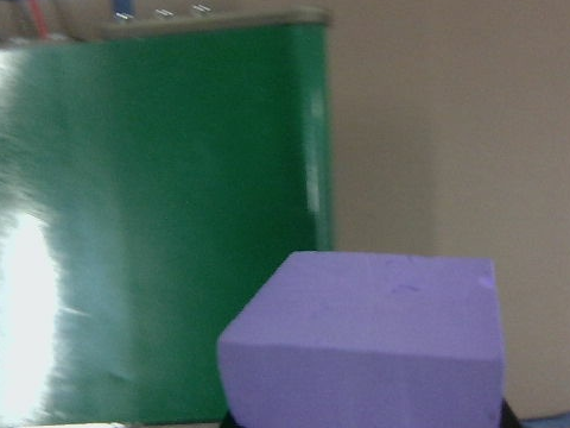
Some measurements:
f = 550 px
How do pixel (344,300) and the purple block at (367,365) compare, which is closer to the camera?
the purple block at (367,365)
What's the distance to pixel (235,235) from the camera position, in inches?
The camera is 8.3 inches from pixel (235,235).
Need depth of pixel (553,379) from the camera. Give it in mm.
About 274 millimeters from the camera.
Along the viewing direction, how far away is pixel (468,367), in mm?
Approximately 113 millimeters.
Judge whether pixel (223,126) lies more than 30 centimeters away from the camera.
No
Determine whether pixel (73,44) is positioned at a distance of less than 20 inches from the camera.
Yes
